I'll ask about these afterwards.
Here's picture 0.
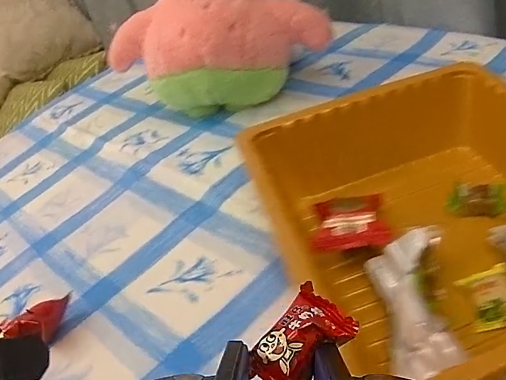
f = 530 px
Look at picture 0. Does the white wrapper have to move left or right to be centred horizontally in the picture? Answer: left
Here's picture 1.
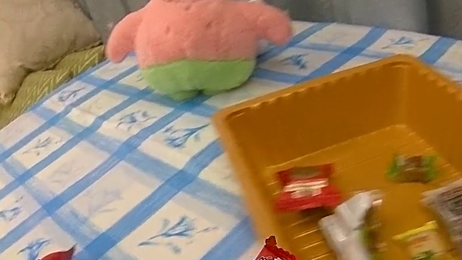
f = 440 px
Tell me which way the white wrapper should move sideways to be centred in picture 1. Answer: left
